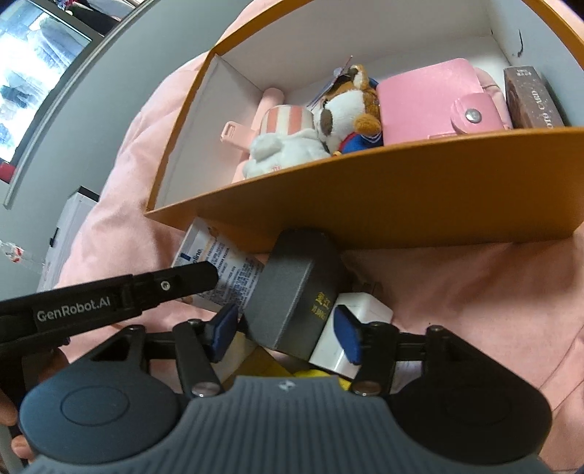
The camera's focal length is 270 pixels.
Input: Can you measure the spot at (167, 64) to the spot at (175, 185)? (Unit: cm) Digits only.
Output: 145.9
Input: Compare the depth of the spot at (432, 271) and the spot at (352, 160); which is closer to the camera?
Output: spot at (352, 160)
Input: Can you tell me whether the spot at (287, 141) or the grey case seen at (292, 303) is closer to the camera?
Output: grey case seen at (292, 303)
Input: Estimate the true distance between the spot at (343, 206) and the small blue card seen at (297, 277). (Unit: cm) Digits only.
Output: not in this picture
